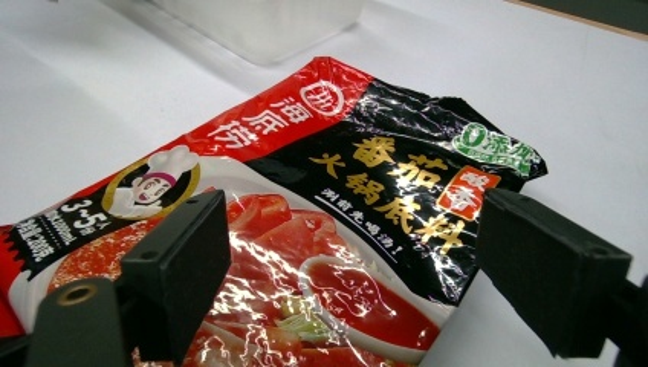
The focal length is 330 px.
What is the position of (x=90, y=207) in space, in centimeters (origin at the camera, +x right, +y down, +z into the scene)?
(-8.8, 0.9, 12.5)

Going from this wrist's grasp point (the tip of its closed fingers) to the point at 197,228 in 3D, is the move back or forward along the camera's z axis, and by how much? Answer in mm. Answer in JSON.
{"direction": "back", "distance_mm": 40}

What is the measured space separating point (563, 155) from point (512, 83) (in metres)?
0.08

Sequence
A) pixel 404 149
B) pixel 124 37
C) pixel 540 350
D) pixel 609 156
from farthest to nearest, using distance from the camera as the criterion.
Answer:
pixel 124 37 > pixel 609 156 > pixel 404 149 > pixel 540 350

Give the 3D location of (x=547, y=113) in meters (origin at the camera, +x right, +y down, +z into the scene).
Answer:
(0.164, -0.050, 0.240)

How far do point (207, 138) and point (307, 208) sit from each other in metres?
0.06

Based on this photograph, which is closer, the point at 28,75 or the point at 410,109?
the point at 410,109

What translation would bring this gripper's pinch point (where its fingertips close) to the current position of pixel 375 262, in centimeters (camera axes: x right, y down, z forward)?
(1.0, 2.3, 1.0)

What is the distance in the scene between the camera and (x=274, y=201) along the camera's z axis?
0.13 m

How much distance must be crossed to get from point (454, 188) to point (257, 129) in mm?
96

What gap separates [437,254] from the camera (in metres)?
0.13

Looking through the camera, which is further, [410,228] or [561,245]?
[410,228]

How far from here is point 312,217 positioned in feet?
0.42

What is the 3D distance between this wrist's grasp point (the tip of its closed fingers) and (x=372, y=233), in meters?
0.03

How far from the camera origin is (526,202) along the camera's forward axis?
0.08 m

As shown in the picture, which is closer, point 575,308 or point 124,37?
point 575,308

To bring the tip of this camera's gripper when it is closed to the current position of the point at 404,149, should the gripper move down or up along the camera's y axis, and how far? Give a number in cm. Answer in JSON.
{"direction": "up", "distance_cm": 2.4}

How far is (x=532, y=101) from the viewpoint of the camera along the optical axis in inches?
9.79

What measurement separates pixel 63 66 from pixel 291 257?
25.8 centimetres

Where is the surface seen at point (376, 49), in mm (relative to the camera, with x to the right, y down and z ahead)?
(46, -116, 288)

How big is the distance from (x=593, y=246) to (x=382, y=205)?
89mm

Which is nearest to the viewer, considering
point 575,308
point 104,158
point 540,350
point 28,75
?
point 575,308

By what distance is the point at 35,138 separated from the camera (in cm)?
20.0

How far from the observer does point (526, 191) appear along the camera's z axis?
0.629ft

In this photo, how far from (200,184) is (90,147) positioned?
11.3 cm

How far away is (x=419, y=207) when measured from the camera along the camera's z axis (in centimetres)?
14.7

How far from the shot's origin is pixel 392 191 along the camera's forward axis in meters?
0.15
